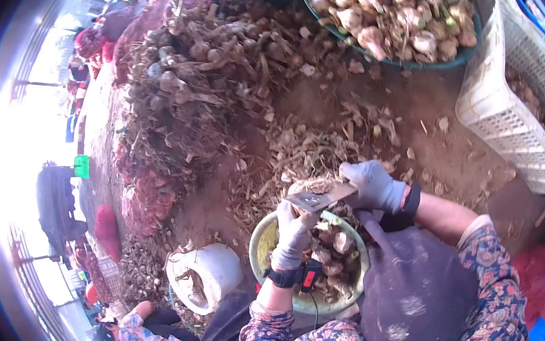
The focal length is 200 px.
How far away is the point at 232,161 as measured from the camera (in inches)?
28.72

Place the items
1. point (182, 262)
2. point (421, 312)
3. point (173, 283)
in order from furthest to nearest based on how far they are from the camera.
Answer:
point (173, 283)
point (182, 262)
point (421, 312)

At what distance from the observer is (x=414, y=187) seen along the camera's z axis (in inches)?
10.95

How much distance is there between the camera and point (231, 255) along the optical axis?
28.59 inches

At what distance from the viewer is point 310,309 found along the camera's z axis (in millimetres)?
505

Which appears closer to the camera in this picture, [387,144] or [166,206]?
[387,144]

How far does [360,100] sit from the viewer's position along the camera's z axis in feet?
1.662

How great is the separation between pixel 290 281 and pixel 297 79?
1.867ft

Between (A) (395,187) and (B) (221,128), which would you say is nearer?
(A) (395,187)

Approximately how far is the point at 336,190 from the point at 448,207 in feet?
0.681

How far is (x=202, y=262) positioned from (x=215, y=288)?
0.328ft

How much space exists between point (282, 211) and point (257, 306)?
19.3 cm

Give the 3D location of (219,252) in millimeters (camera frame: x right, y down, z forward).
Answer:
(-214, 318, 708)

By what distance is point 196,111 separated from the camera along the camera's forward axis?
0.531 meters

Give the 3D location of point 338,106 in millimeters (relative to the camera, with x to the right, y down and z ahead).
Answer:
(191, -189, 538)

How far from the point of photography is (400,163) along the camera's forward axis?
18.58 inches

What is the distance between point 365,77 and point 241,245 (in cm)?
74.0

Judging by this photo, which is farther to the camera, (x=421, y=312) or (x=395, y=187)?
(x=395, y=187)

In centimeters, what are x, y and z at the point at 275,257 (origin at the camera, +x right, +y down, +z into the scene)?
(0.3, 15.3, 32.5)

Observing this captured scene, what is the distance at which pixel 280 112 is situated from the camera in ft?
2.065

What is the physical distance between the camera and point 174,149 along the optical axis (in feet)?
2.220

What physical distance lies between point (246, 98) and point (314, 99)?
20.8 centimetres

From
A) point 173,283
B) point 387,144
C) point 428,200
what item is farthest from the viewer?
point 173,283
